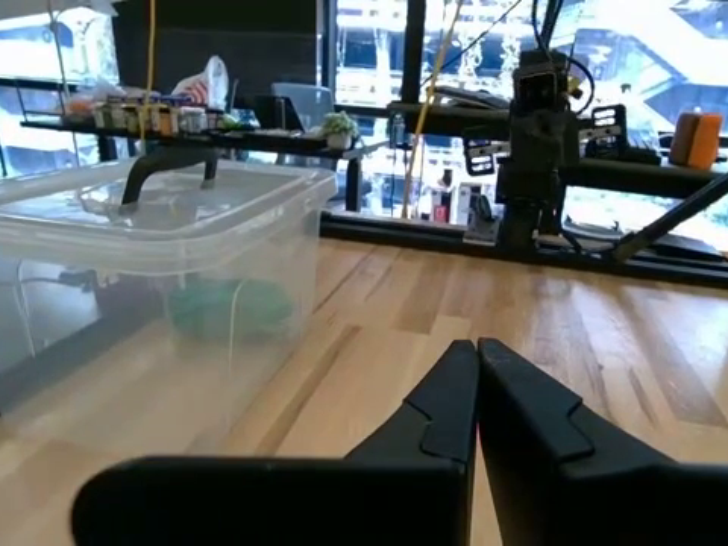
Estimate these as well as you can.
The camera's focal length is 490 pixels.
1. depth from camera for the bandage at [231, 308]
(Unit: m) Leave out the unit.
0.353
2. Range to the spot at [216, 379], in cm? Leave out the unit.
34.8
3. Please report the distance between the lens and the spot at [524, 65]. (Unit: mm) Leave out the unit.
565
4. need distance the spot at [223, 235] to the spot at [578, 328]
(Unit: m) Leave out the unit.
0.385
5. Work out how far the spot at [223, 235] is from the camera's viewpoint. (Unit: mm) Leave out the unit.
293
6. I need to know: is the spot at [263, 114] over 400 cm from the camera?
No
